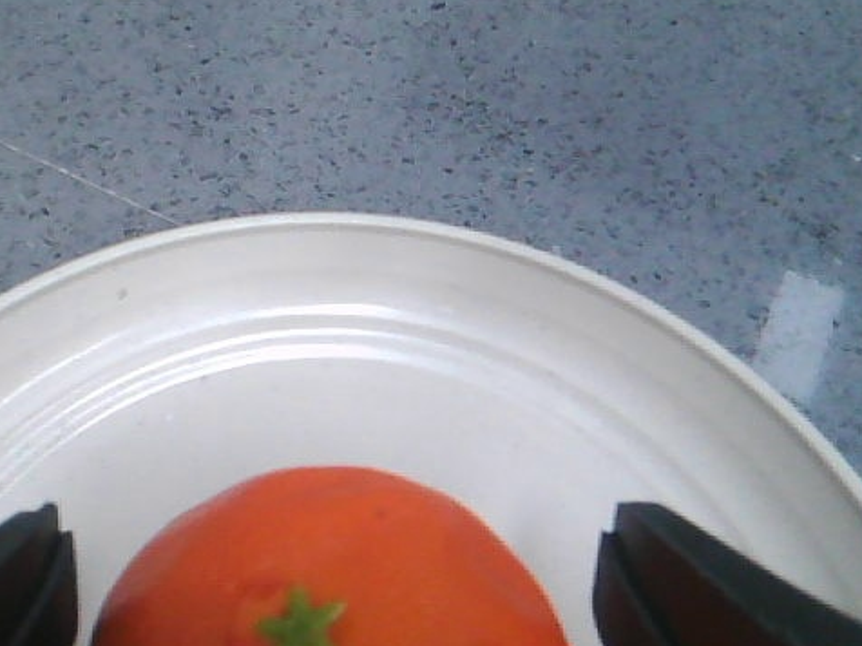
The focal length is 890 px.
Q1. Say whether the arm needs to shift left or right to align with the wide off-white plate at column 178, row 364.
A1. Left.

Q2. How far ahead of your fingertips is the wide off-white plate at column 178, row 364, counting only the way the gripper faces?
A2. 8.4 centimetres.

